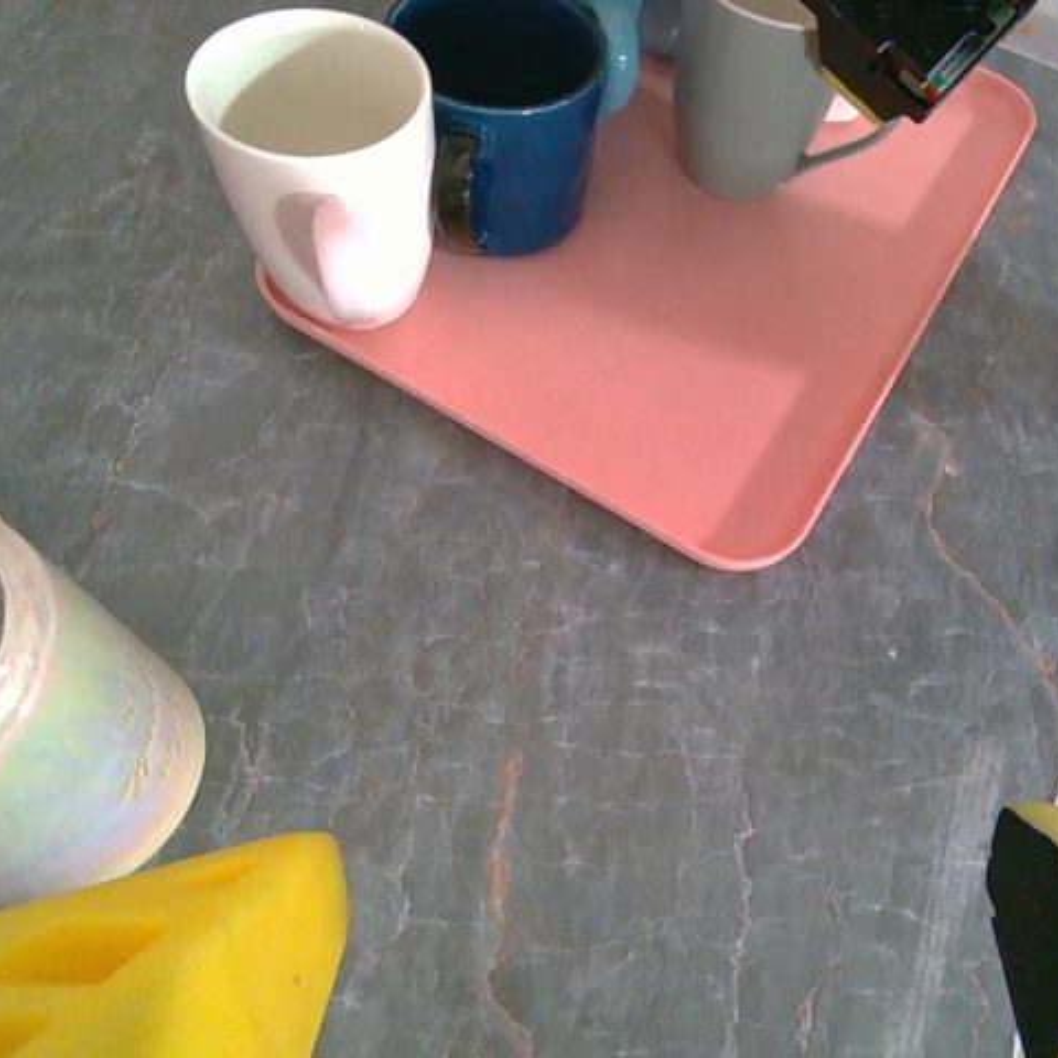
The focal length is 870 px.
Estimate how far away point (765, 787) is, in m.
0.31
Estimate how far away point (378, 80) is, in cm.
32.4
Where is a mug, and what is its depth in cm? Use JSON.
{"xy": [307, 100], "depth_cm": 32.8}
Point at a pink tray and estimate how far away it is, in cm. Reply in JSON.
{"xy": [695, 362], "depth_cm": 39.5}
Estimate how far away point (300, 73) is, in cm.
32.3
